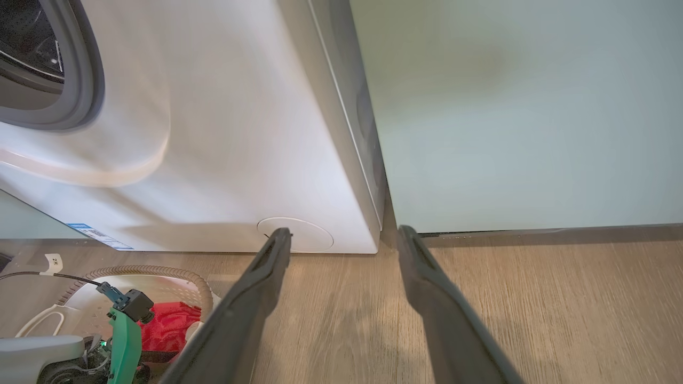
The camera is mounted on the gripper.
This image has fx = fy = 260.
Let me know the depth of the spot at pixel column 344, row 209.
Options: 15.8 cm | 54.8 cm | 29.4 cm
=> 29.4 cm
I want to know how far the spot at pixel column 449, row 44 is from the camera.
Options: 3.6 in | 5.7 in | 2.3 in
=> 5.7 in
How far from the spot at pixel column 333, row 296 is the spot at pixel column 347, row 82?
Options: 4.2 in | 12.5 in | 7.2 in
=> 12.5 in
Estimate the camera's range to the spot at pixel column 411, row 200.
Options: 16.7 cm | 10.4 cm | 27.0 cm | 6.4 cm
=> 27.0 cm
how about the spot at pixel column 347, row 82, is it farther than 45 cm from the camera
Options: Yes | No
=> No
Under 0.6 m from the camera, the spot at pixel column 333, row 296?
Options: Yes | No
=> Yes
